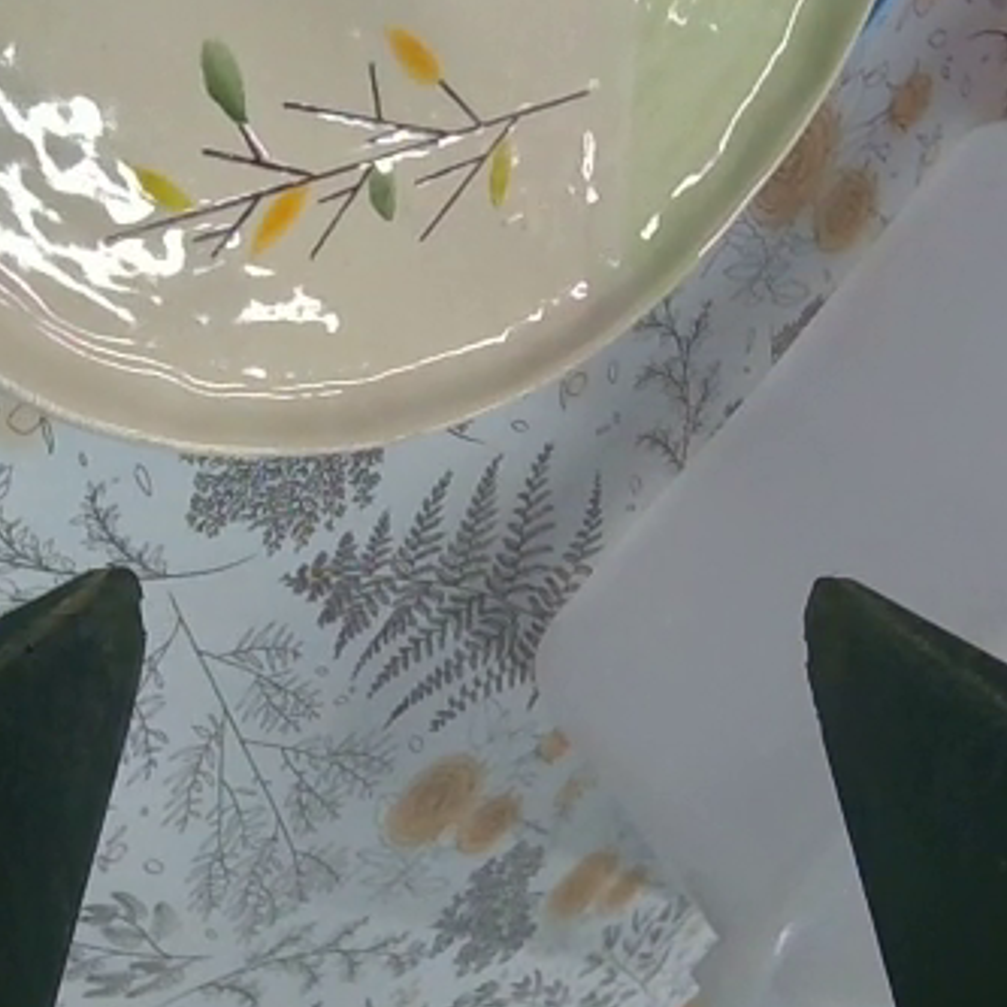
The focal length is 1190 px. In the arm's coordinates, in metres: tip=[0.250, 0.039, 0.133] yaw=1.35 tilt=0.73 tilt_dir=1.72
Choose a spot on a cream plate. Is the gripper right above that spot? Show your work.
Cream plate: pixel (258, 80)
Where the gripper would land: (159, 331)
Error right in the picture: about 0.022 m
Error up in the picture: about 0.040 m
Picture right, in the arm's axes = (cos(yaw), sin(yaw)) = (cos(1.35), sin(1.35)) = (0.219, 0.976)
Picture up, in the arm's axes = (-sin(yaw), cos(yaw)) = (-0.976, 0.219)
Move = error right * picture right + error up * picture up = 0.022 * (0.219, 0.976) + 0.040 * (-0.976, 0.219) = (-0.034, 0.030) m
New position = tip + move = (0.250, 0.039) + (-0.034, 0.030) = (0.216, 0.069) m
Length of the move = sqrt((-0.034)^2 + 0.030^2) = 0.045 m
Lined up (within 0.02 m)? 0.045 >= 0.02, so no
